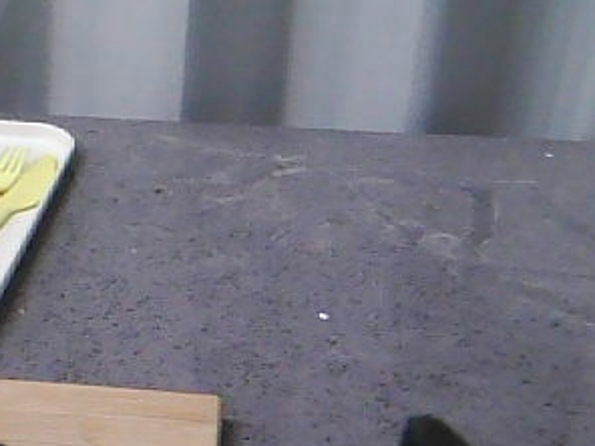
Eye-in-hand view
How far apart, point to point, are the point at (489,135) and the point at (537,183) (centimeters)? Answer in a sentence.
The distance is about 9.8 centimetres.
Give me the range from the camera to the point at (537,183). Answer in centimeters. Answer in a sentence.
Its depth is about 66.7 centimetres.
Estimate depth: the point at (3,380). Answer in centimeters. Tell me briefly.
Roughly 41.3 centimetres.
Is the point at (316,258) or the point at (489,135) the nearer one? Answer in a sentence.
I'd say the point at (316,258).
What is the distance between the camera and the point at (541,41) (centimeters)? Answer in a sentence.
I'd estimate 72.8 centimetres.
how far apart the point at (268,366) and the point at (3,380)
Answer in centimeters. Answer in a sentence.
It's about 12.5 centimetres.
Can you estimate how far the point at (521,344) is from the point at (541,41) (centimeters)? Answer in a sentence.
That's roughly 30.1 centimetres.
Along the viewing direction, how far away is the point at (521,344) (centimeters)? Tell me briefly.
Close to 50.1 centimetres.
